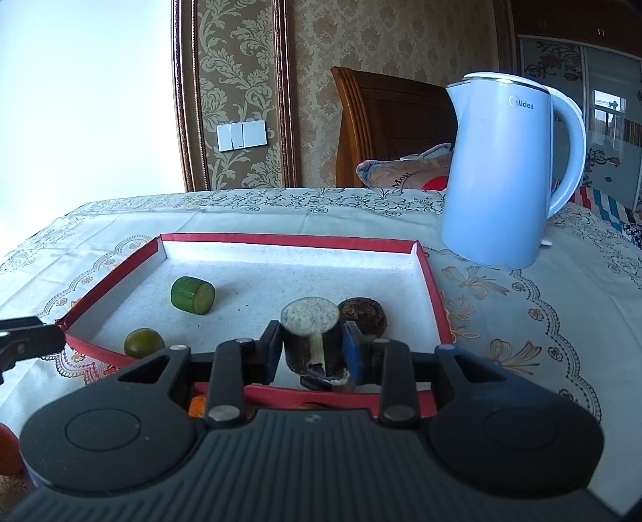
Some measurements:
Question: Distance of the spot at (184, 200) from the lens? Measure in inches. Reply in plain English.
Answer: The camera is separated from the spot at (184, 200) by 24.0 inches.

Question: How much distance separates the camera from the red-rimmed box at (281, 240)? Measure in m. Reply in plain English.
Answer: The estimated depth of the red-rimmed box at (281, 240) from the camera is 0.332 meters.

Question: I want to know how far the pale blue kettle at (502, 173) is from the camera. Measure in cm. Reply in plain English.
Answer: The z-distance from the camera to the pale blue kettle at (502, 173) is 28.5 centimeters.

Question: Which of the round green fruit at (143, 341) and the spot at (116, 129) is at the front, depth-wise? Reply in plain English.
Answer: In the comparison between the round green fruit at (143, 341) and the spot at (116, 129), the closer to the camera is the round green fruit at (143, 341).

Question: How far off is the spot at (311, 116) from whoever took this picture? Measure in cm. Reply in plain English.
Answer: The z-distance from the camera to the spot at (311, 116) is 112.2 centimeters.

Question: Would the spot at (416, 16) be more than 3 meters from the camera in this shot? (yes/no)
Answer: no

